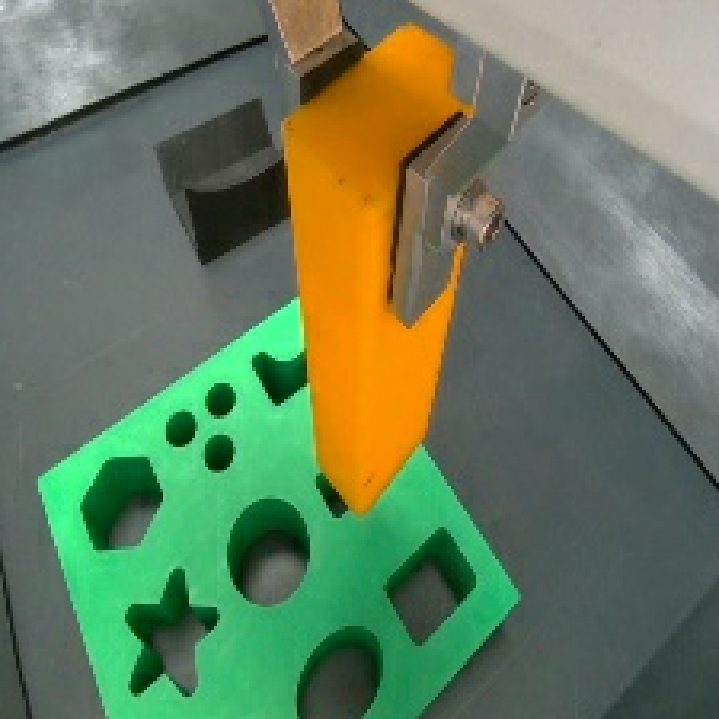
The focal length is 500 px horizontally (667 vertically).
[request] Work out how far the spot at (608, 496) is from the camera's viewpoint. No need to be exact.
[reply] That's 406 mm.
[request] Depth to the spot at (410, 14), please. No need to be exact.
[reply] I'd say 603 mm.
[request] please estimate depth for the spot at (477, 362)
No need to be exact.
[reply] The depth is 452 mm.
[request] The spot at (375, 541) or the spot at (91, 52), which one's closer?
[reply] The spot at (375, 541) is the nearer one.
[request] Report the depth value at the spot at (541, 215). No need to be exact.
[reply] 500 mm.
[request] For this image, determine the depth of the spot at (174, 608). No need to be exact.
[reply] About 326 mm from the camera.
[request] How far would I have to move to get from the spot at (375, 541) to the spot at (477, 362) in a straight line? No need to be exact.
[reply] It comes to 179 mm.
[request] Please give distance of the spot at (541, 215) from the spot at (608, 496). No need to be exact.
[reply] Best guess: 211 mm.
